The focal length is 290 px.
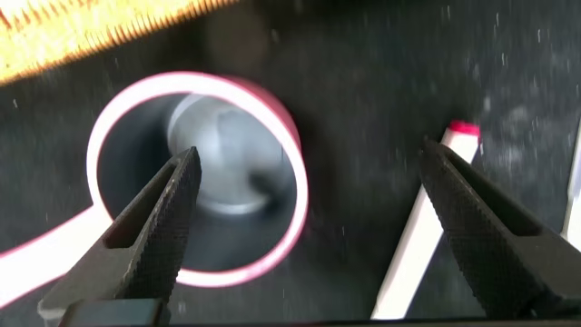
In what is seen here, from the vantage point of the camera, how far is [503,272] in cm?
7.4

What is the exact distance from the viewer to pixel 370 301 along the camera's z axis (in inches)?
7.63

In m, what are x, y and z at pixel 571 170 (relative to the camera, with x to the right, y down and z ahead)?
(0.157, 0.004, 0.159)

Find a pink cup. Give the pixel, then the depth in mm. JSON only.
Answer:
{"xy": [238, 162], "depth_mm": 168}

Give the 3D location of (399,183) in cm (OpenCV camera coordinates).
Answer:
(6.6, 1.2, 16.7)

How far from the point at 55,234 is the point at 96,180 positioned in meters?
0.035

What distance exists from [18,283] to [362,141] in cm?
17.4

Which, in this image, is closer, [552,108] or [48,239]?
[48,239]

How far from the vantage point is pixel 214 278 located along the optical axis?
0.123 meters

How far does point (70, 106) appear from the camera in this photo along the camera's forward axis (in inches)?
6.41

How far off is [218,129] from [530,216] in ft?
0.445

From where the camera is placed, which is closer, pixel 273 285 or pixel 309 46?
pixel 309 46

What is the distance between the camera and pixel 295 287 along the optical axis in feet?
0.635

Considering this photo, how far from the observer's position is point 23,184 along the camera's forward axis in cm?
18.0

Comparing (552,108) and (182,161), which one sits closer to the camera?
(182,161)

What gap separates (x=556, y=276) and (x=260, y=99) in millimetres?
93

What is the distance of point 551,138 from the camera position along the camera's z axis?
155 millimetres

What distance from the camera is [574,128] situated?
152 millimetres
